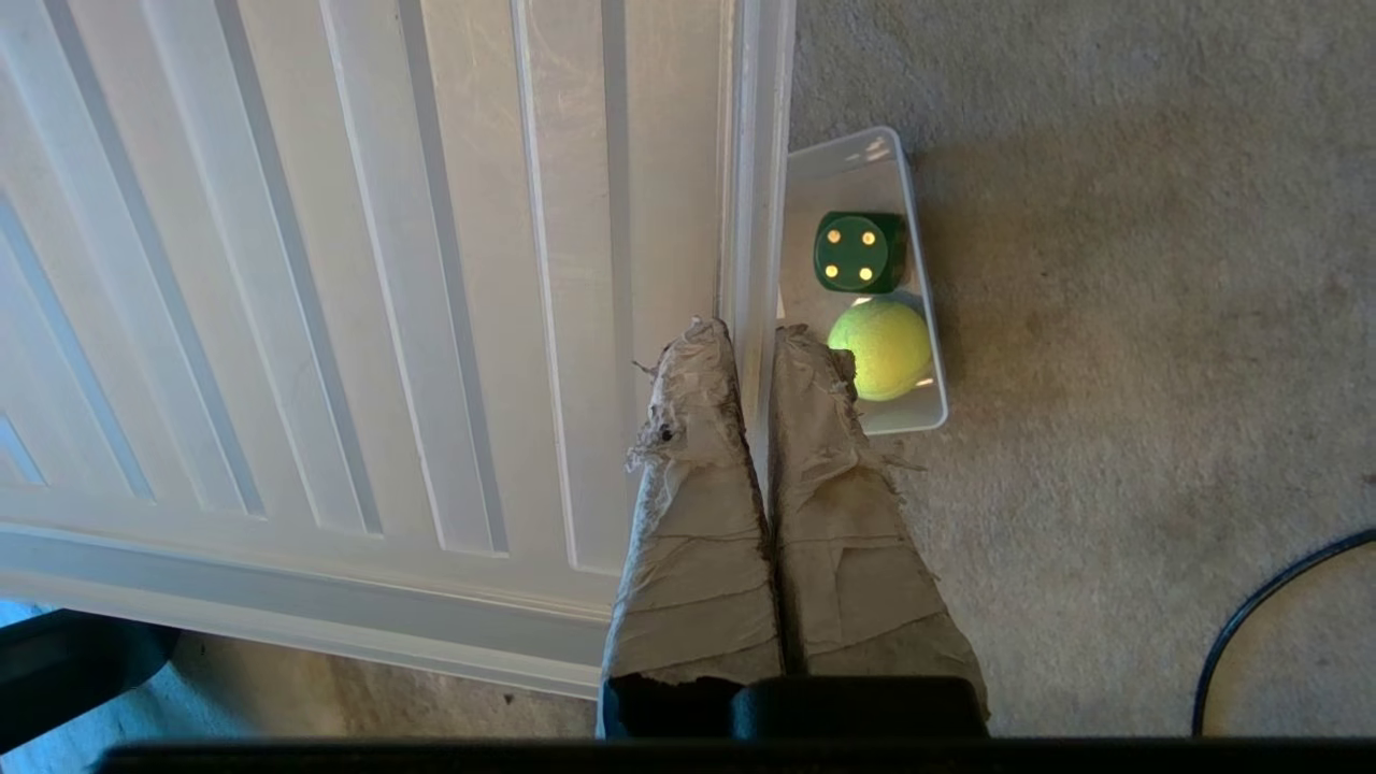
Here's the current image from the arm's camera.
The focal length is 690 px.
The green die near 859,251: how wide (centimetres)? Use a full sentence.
For the green die near 859,251, the width is 5.9 centimetres.
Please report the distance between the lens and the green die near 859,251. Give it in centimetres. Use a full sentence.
Measured from the camera, the green die near 859,251 is 43.8 centimetres away.
